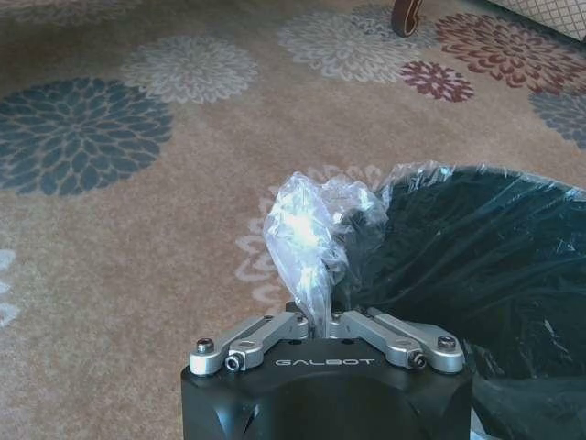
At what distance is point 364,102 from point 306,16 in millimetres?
500

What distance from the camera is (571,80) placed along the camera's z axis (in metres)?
1.150

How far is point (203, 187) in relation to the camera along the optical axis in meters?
0.670

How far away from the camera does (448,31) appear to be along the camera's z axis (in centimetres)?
126.5

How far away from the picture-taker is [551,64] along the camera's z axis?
47.43 inches

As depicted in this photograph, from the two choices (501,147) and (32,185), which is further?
(501,147)

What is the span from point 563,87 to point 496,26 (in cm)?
41.5

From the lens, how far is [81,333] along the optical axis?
48.0cm

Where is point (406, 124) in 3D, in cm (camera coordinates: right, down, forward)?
(27.1, -24.5, 87.7)

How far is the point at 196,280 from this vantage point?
1.807 feet

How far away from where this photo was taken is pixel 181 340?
0.490m

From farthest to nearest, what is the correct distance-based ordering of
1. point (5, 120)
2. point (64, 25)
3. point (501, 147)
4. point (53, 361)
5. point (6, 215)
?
point (64, 25) → point (501, 147) → point (5, 120) → point (6, 215) → point (53, 361)

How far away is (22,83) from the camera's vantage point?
793 mm

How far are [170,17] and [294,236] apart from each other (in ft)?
3.724

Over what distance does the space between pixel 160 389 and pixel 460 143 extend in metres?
0.800

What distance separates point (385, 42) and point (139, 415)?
117.8 centimetres

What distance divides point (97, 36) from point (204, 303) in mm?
851

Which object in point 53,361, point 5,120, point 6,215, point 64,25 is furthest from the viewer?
point 64,25

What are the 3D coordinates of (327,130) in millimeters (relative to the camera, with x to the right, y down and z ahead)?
(74, -214, 821)

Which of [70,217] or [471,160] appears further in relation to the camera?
[471,160]

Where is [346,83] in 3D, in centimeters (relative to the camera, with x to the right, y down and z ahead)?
(13.8, -37.5, 95.9)

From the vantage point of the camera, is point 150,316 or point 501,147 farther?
point 501,147

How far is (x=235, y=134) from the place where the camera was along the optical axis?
77.4 cm
